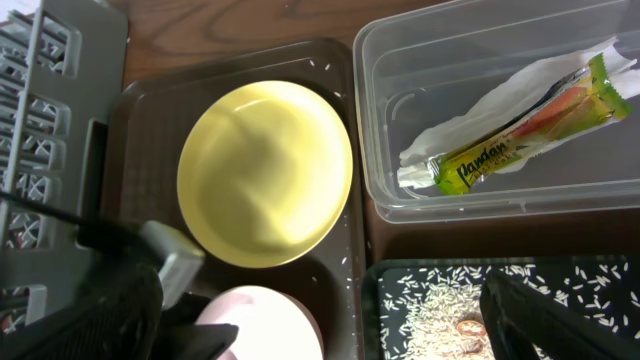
Measured sideways from the fingers, the position of the green-and-yellow wrapper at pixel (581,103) is 183 mm to the right.
In the gripper's forward direction, the gap from the tips to the green-and-yellow wrapper measures 154 mm.
For the fingers to line up with the dish rack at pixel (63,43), the hand should shift 287 mm to the left.
The approach-axis offset between the TCP and the dish rack is 317 mm.
